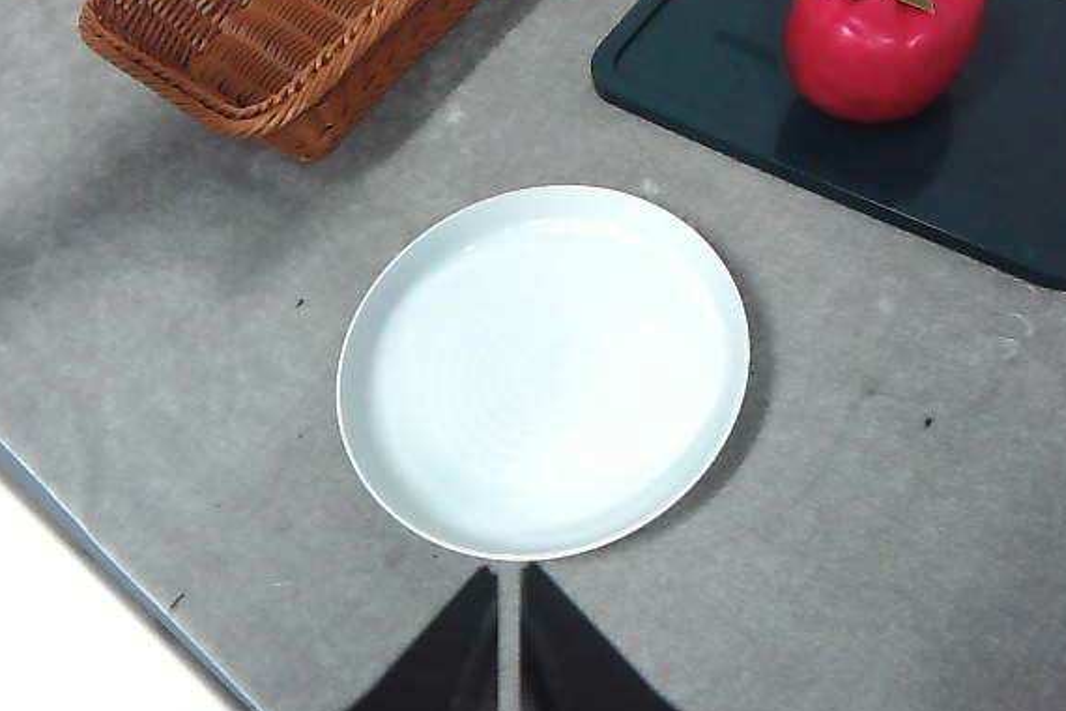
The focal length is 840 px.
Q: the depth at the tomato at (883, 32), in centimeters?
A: 34.6 centimeters from the camera.
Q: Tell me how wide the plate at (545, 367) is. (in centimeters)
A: That'd be about 18.5 centimeters.
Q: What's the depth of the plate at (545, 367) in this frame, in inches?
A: The plate at (545, 367) sits about 15.2 inches away.
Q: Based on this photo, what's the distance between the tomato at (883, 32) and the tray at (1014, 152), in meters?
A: About 0.085 meters.
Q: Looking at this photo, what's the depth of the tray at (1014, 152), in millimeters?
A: The camera is 372 millimeters from the tray at (1014, 152).
